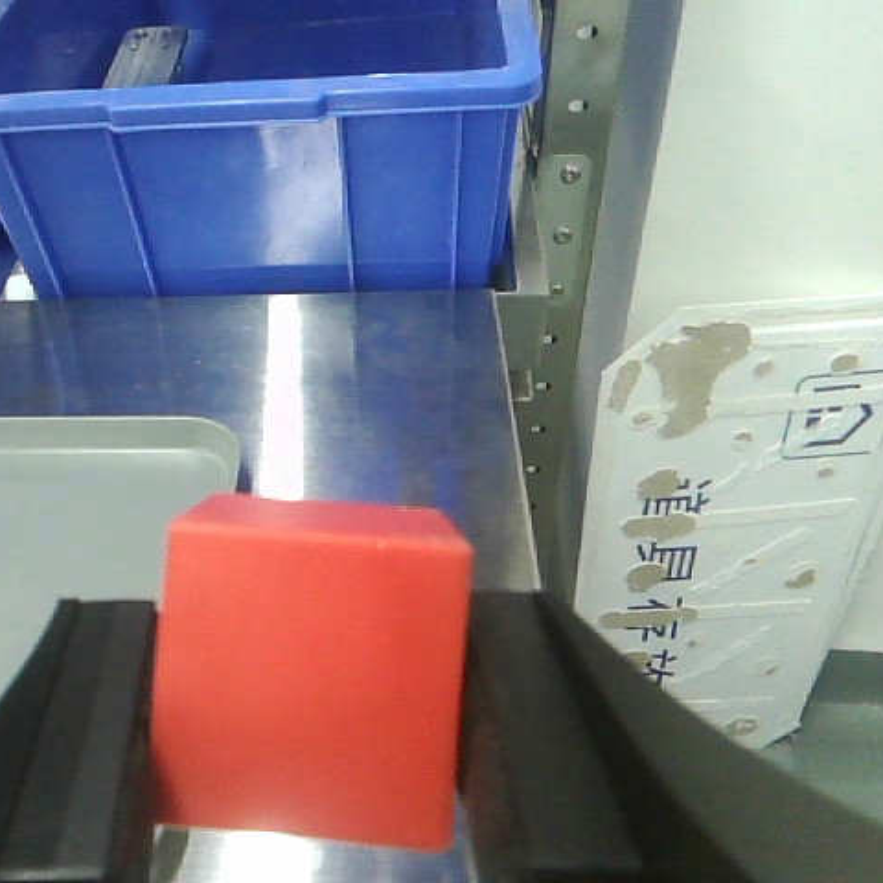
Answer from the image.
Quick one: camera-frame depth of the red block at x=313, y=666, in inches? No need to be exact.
It's about 4 in away.

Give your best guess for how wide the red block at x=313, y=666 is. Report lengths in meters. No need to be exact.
Somewhere near 0.03 m.

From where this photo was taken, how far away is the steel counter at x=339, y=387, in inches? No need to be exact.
20 in.

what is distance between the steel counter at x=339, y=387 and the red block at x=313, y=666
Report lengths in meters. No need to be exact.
It comes to 0.42 m.

